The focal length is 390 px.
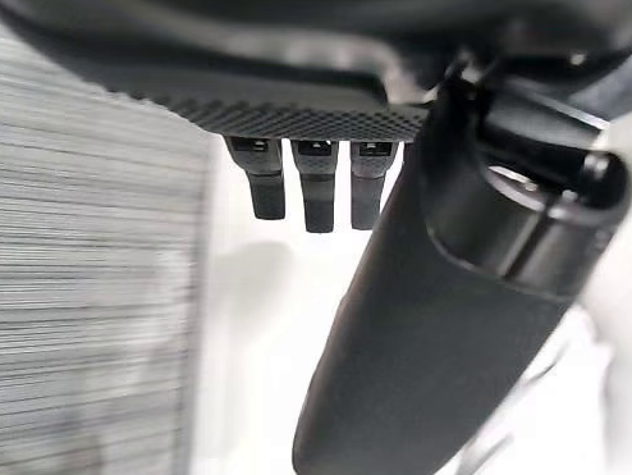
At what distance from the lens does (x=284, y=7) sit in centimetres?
4.7

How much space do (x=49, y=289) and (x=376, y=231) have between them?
0.581 metres

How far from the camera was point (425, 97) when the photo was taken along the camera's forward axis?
62 mm

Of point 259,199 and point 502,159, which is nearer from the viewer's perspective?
point 502,159

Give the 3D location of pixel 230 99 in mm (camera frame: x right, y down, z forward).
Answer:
(-13, -22, 66)

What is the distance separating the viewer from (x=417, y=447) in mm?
70

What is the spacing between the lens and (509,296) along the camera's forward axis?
5.3cm

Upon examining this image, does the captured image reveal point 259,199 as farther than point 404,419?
Yes

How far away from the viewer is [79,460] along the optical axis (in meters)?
0.522

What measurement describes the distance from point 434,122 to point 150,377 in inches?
24.01

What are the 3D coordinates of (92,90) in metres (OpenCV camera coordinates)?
(-0.290, -0.190, 0.554)

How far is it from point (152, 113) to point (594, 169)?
0.616 meters

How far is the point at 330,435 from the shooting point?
0.074m

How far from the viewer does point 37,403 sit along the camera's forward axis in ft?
1.668

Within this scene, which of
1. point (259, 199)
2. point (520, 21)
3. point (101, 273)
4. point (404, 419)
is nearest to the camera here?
point (520, 21)

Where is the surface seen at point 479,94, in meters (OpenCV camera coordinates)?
(0.022, -0.020, 0.053)

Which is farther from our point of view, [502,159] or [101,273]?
[101,273]

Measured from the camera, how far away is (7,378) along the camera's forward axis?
0.498 meters

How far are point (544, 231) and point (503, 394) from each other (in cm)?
3.1

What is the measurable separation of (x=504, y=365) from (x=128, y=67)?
7.0 centimetres

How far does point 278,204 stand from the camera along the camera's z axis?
174 mm

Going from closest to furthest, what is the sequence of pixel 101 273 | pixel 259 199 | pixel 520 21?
pixel 520 21 < pixel 259 199 < pixel 101 273
